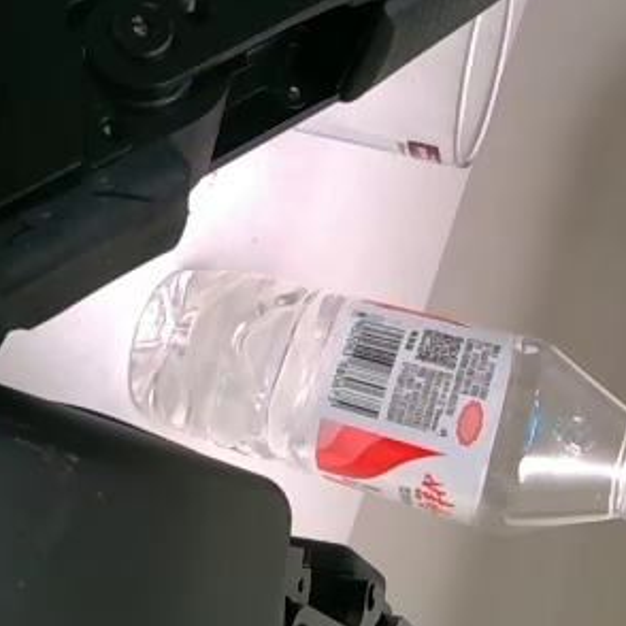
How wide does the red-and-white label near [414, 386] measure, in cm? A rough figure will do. About 5 cm across.
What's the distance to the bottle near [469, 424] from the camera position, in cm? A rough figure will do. The bottle near [469, 424] sits about 22 cm away.
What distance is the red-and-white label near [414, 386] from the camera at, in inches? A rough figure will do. Depth: 9 in.
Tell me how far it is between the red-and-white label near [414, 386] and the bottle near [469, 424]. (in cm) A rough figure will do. ~2 cm
